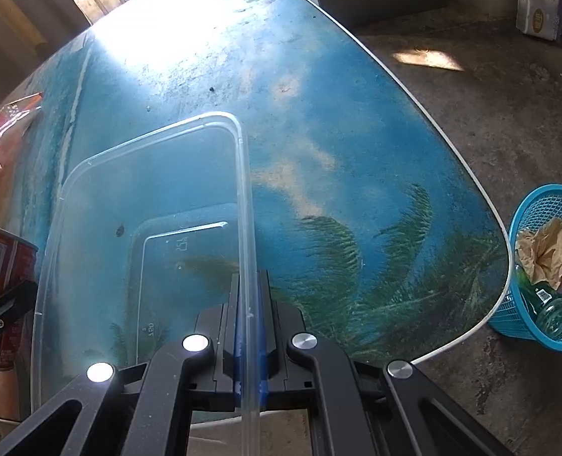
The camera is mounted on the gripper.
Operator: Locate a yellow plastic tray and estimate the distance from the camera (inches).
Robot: not in this picture
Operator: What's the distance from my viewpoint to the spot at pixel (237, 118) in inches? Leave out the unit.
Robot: 7.2
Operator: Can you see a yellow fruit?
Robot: no
